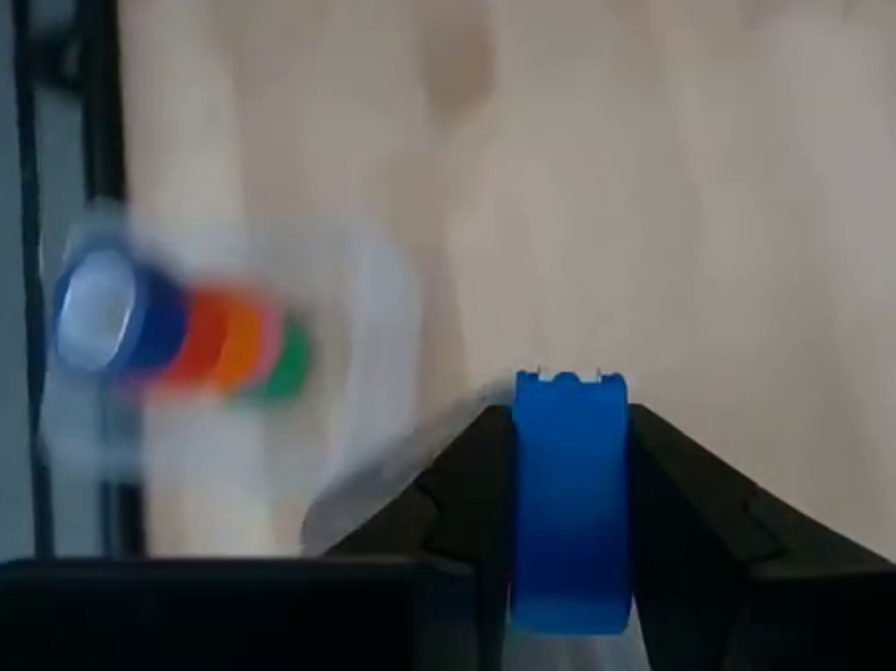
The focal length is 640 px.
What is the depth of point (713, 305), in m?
0.32
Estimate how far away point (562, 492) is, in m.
0.09
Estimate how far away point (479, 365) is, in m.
0.35
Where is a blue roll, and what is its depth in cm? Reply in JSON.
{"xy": [123, 313], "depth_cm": 27.7}
